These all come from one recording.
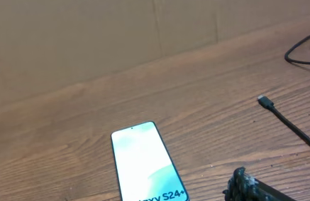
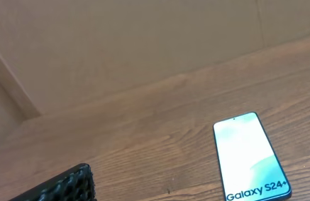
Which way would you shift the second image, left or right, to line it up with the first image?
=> Left
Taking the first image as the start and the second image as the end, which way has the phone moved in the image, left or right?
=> Right
